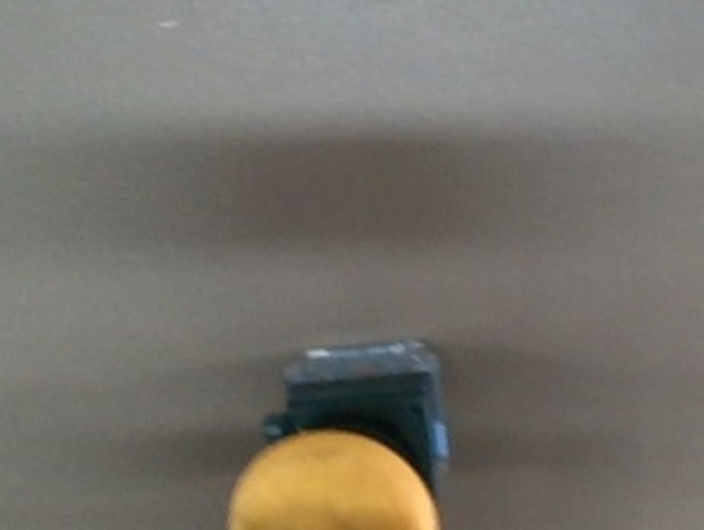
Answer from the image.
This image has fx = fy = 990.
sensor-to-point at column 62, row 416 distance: 10.5in
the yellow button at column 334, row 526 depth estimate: 7.2in
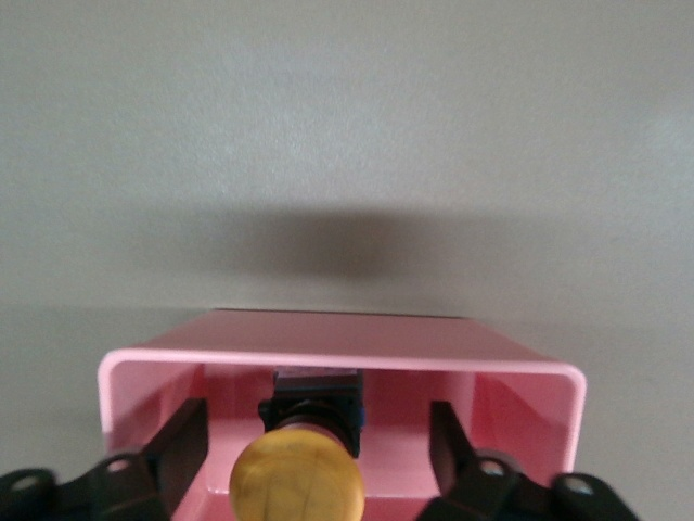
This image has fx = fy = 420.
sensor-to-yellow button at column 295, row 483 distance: 4.5in
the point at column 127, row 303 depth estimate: 7.6in
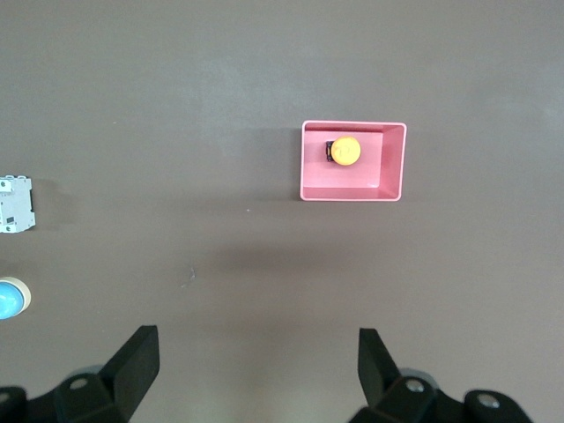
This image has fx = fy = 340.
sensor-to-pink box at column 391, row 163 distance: 19.9in
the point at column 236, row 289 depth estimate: 22.5in
